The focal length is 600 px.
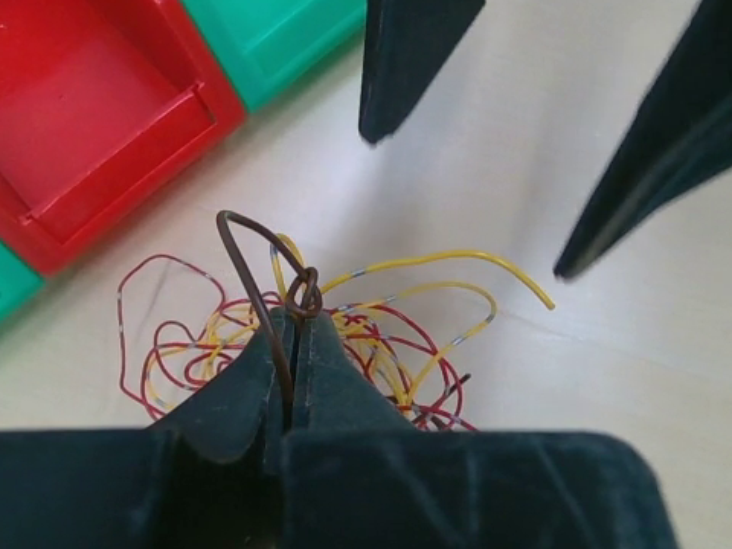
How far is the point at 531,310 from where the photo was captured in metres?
0.295

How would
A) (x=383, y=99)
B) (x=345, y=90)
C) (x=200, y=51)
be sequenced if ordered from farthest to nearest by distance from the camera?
(x=345, y=90)
(x=200, y=51)
(x=383, y=99)

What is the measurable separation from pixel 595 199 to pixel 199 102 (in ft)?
0.623

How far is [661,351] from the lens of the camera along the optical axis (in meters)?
0.294

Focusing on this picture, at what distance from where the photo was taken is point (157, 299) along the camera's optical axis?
28.4 centimetres

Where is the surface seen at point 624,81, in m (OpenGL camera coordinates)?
(0.141, 0.106, -0.332)

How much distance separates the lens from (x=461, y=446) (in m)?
0.034

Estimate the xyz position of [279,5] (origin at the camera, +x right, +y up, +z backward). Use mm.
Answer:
(-49, 152, -328)

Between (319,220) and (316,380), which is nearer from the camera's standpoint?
(316,380)

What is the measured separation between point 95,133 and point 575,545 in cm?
32.1

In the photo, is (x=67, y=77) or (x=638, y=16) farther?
(x=638, y=16)

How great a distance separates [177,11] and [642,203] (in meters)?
0.200

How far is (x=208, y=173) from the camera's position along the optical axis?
0.993 ft

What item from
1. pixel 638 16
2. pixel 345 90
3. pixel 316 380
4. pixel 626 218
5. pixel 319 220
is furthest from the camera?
pixel 638 16

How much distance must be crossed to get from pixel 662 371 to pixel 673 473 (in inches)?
1.80

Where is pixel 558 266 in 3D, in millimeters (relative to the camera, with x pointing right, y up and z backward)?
(50, 2, -160)

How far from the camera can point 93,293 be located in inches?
11.11

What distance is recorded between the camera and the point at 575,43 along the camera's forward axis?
1.105 ft

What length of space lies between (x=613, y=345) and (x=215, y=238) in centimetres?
20.0

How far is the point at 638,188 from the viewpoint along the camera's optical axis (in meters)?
0.136

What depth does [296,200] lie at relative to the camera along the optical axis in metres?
0.302

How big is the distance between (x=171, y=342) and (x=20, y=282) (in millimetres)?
71

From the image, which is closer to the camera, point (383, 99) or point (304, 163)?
point (383, 99)
